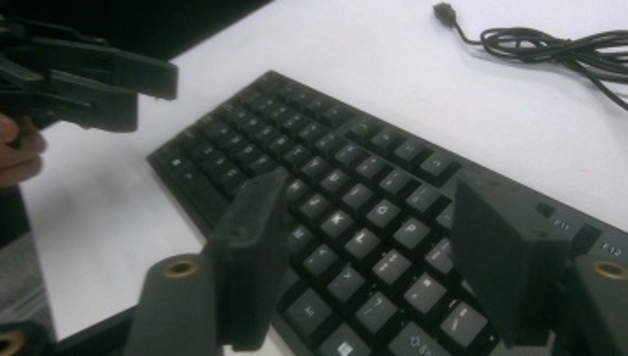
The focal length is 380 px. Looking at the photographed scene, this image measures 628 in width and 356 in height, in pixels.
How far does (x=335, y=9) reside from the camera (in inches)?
17.22

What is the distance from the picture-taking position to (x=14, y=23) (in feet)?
0.810

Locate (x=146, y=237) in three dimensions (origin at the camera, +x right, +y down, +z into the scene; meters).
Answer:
(-0.111, 0.040, 0.260)

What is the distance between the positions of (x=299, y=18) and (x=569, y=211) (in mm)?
377

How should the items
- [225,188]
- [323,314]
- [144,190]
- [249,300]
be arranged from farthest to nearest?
[144,190]
[225,188]
[323,314]
[249,300]

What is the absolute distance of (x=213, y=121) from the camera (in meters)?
0.301

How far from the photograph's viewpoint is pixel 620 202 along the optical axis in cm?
17.5

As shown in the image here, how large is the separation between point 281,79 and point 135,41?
0.282 meters

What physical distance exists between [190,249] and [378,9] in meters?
0.316

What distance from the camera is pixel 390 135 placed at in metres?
0.223

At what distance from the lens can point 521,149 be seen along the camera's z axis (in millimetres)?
215

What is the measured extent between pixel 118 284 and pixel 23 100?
0.376 ft

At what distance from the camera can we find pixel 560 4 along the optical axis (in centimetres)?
31.1

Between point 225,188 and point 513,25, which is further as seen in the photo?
point 513,25

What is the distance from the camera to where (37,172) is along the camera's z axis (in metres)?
0.292

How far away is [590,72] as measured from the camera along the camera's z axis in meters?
0.234

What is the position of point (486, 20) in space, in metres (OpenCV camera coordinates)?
(0.154, -0.141, 0.328)

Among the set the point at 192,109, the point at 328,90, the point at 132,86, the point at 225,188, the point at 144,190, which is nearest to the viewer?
the point at 225,188

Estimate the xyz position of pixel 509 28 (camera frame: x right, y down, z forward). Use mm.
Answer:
(153, -117, 286)

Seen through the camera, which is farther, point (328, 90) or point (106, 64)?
point (328, 90)

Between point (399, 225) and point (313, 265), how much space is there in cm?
4.5

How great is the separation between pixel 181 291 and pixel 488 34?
12.39 inches

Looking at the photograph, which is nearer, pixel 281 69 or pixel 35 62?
pixel 35 62
